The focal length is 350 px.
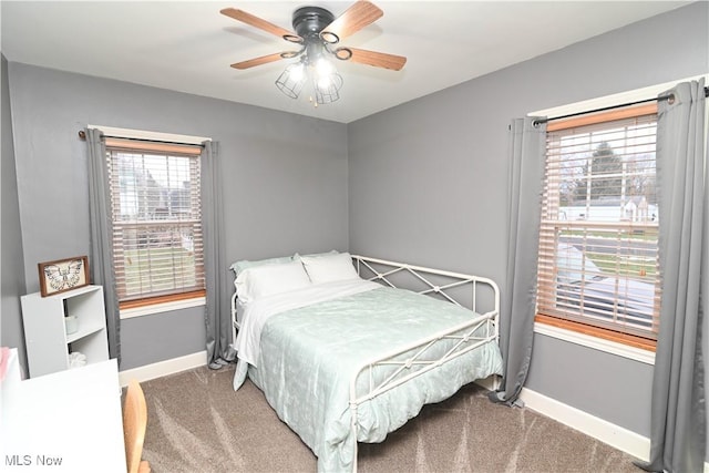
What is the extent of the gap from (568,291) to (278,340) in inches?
77.9

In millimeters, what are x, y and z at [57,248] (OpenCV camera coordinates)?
(-2168, 89, 2525)

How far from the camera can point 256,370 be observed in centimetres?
263

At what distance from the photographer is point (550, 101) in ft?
7.55

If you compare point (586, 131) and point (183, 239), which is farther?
point (183, 239)

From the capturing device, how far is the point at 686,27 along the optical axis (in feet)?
5.82

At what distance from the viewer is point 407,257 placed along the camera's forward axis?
11.1ft

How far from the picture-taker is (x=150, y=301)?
115 inches

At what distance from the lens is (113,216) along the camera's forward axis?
2770mm

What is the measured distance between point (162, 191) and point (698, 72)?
3.63m

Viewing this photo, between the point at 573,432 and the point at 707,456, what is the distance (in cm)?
61

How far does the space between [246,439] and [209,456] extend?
0.22 m

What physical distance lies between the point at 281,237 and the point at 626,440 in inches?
121

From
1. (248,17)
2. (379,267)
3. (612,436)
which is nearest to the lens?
(248,17)

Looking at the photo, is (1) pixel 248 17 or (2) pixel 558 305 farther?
(2) pixel 558 305

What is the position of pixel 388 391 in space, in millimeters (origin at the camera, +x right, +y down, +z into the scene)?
(182, 836, 1868)

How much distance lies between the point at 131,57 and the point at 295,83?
1112mm

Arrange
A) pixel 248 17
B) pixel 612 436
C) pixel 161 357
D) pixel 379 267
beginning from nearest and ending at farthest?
pixel 248 17
pixel 612 436
pixel 161 357
pixel 379 267

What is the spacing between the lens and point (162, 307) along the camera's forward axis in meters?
2.97

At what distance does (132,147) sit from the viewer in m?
2.78

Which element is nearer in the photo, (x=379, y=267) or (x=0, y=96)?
(x=0, y=96)

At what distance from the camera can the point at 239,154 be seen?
330cm

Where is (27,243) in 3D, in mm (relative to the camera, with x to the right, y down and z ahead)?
(-2275, 46, 2408)
